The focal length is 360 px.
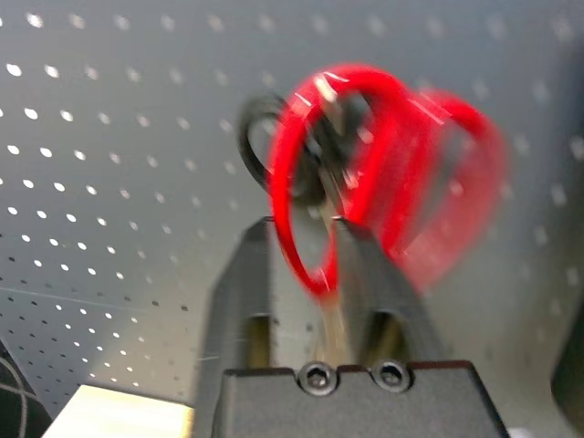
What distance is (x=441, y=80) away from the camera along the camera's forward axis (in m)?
0.168

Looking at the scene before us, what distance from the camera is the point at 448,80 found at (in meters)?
0.168
